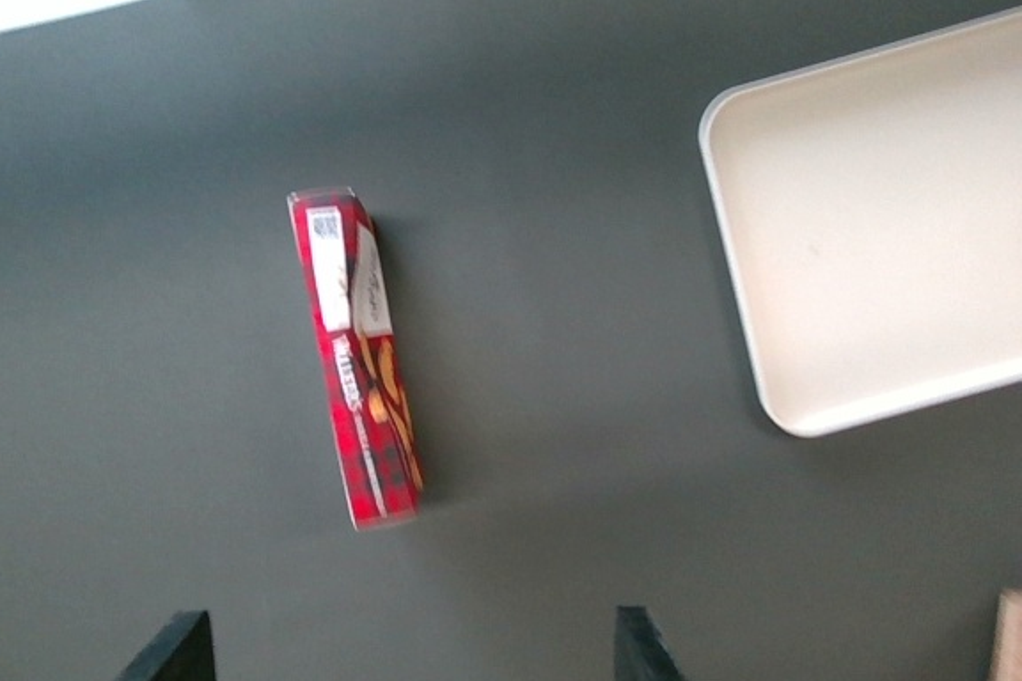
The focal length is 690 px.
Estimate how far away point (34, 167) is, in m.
0.522
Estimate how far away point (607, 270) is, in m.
0.529
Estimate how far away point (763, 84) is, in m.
0.508
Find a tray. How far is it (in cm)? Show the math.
Position in the image: (866, 171)
Edges: (855, 56), (936, 401)
Size in the image = √((936 − 855)² + (401 − 56)²) = 354 px
Actual size ≈ 27.2 cm
Depth = focal length × actual size ÷ size in the image = 690 × 27.2 ÷ 354 = 53.0 cm
